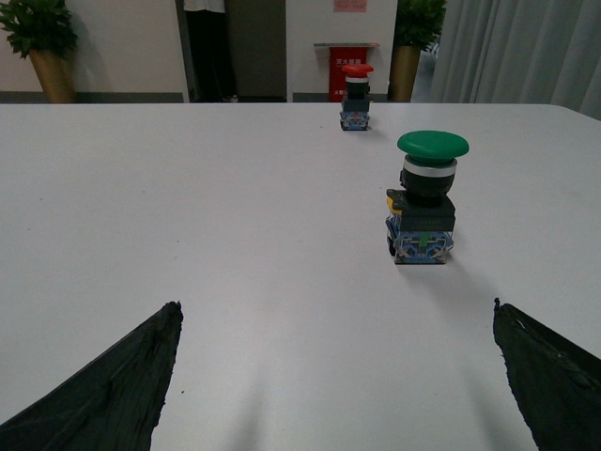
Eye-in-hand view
What is the distance that the fingertips are from the green-capped button? (Unit: m) No need to be exact.
roughly 0.14 m

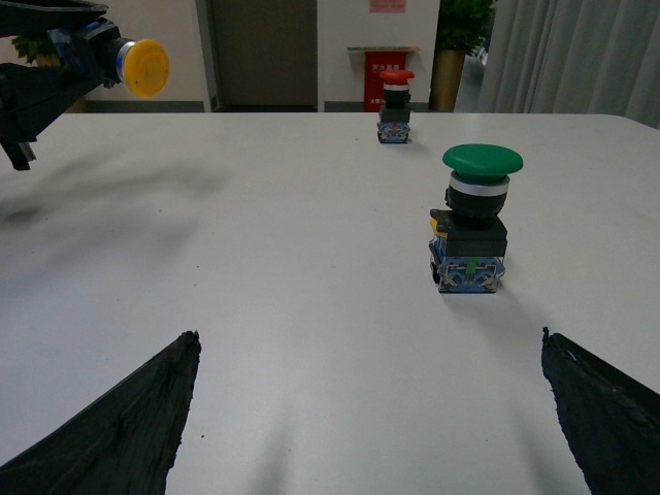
What is the distance that the fingertips are from the green-capped button? (Unit: m) No need to be exact.
roughly 0.13 m

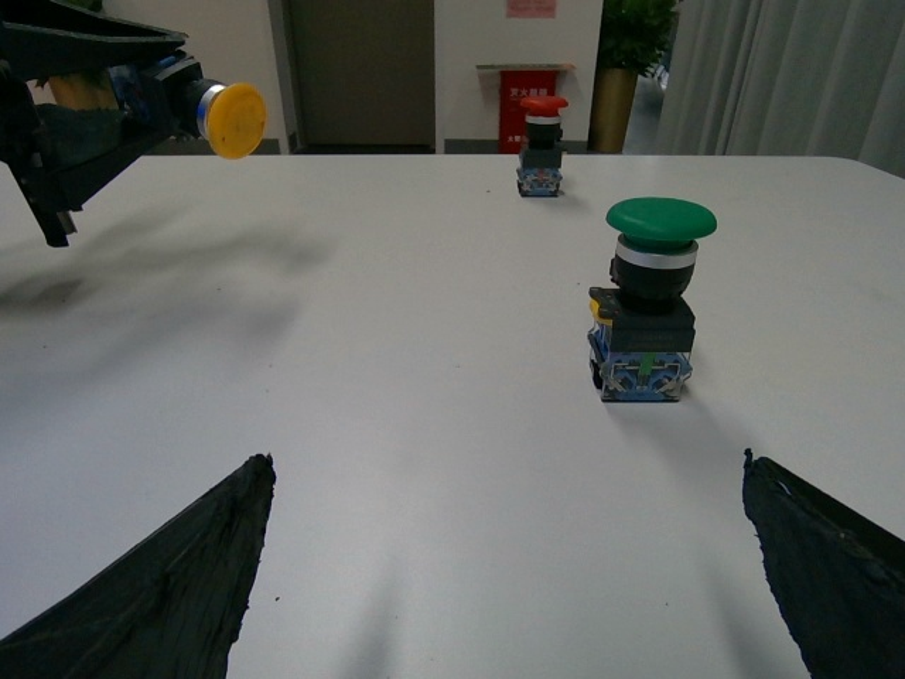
What is the distance that the fingertips are from the green-capped button? (Unit: m) No need to be exact.
roughly 0.13 m

